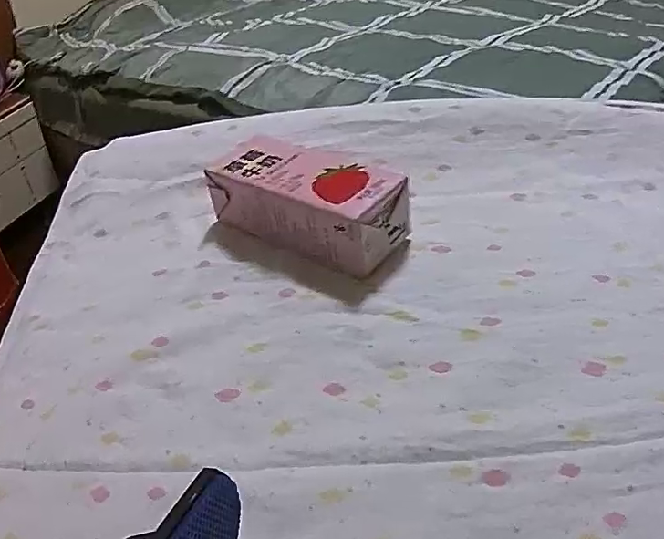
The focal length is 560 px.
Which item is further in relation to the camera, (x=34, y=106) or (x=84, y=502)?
(x=34, y=106)

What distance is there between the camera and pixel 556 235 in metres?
0.312

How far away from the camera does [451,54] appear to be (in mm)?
1109

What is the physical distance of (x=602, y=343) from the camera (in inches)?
9.61

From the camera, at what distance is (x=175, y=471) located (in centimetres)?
22.5

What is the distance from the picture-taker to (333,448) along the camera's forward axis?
0.223 meters

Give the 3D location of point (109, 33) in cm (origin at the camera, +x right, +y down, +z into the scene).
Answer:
(-77.9, -78.8, 167.1)

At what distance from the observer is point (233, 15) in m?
1.624

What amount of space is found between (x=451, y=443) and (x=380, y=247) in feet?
0.398

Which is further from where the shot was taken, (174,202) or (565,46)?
(565,46)

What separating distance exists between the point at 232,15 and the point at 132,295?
1569mm

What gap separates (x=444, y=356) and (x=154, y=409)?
5.51 inches

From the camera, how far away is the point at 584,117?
39.2cm

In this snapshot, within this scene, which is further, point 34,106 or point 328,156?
point 34,106

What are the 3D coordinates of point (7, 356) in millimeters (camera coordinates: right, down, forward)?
(-202, 46, 300)

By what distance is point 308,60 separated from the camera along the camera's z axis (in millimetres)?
1176

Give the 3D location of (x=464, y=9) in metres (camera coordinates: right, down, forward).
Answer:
(0.336, -0.738, 1.429)

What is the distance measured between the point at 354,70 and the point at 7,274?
4.111ft

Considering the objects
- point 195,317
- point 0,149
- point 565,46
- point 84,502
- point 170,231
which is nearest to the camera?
point 84,502

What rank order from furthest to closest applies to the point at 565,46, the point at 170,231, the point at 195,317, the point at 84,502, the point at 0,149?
the point at 0,149
the point at 565,46
the point at 170,231
the point at 195,317
the point at 84,502

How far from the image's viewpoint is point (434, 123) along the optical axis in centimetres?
40.3

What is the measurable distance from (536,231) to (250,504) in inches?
8.78

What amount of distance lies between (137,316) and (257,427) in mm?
112
